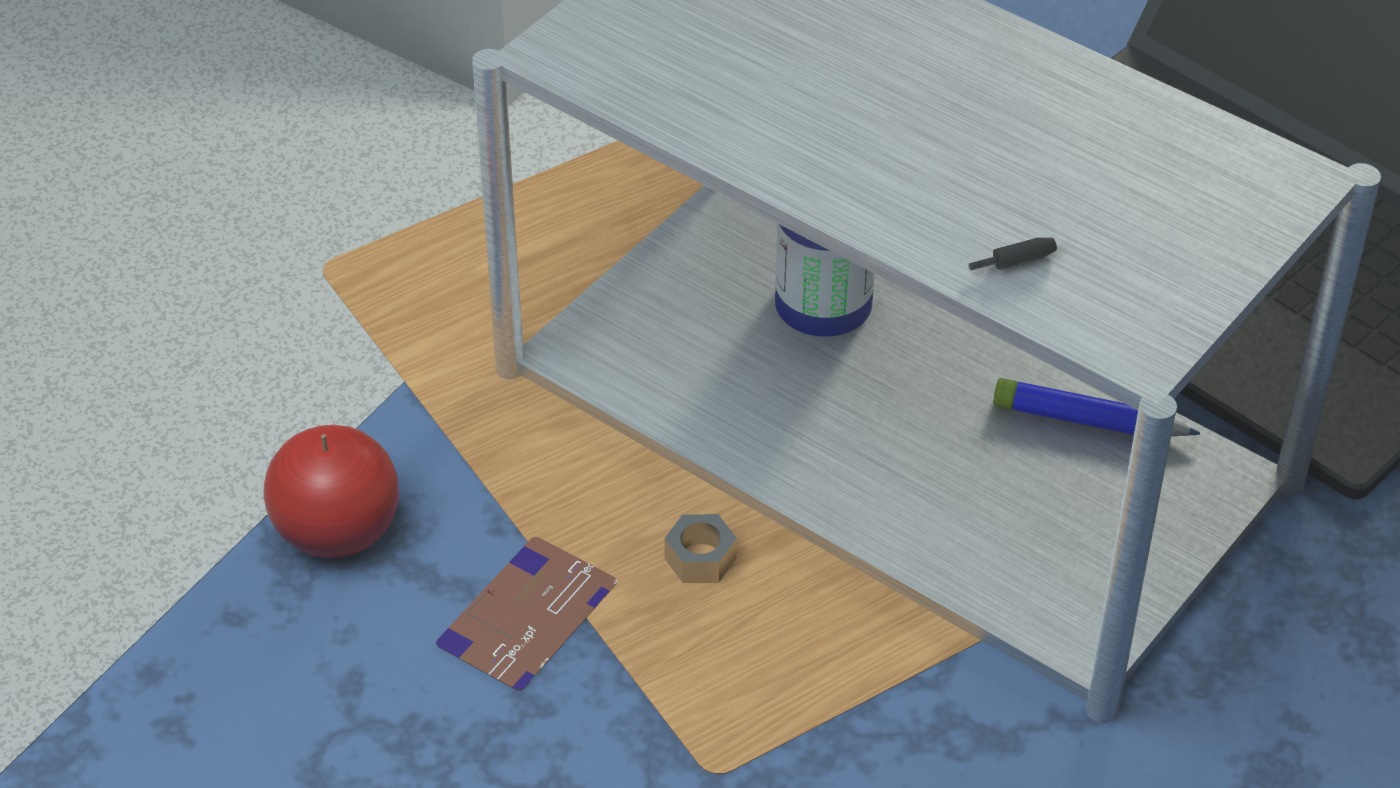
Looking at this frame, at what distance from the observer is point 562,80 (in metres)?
1.329

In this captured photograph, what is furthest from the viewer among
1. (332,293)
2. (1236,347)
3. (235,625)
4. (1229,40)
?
(332,293)

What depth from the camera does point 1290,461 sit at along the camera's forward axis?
1.421 meters

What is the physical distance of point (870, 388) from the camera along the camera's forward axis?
147.8 centimetres

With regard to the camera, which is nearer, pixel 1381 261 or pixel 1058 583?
pixel 1058 583

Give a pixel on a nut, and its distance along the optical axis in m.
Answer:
(700,534), 1.409 m

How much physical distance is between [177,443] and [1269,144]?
138.7cm

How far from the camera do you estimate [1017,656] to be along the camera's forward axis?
1360mm

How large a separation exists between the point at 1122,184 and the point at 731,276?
31.7cm

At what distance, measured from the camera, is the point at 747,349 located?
1.498 m

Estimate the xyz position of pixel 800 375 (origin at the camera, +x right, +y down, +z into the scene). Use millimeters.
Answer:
(55, -10, 1485)

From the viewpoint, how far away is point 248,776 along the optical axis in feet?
4.313

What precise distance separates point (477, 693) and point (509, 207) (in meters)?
0.251

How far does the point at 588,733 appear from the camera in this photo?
1333 mm

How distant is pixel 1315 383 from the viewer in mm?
1377

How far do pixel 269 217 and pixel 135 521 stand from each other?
0.398 meters

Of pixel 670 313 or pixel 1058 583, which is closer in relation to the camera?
pixel 1058 583

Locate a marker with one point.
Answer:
(1072,407)

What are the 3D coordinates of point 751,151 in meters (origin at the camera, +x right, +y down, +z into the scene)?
(0.024, -0.115, 1.294)
